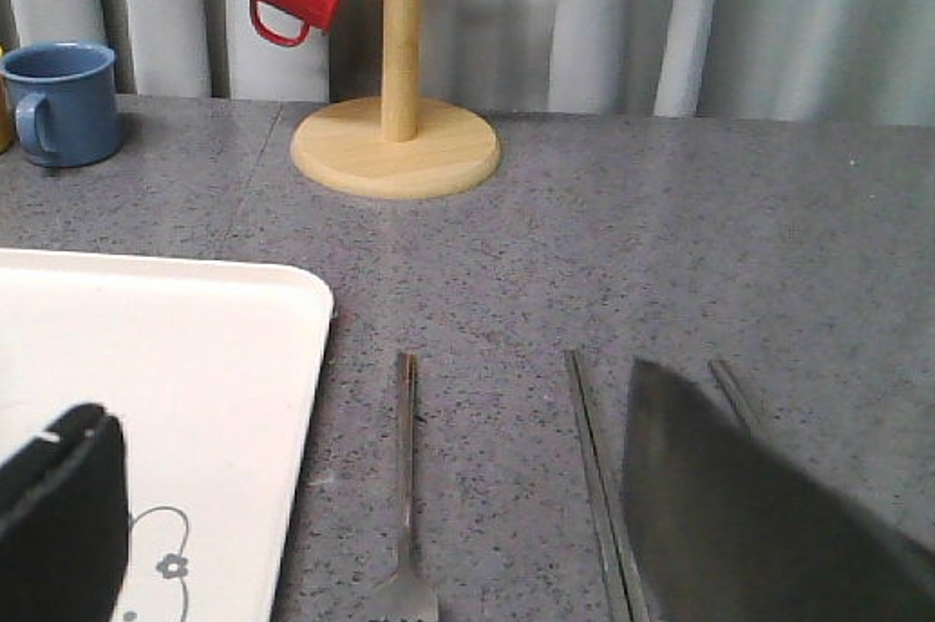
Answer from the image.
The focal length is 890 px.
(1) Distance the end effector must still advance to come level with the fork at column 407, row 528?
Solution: 184 millimetres
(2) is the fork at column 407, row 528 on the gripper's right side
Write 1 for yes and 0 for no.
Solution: 1
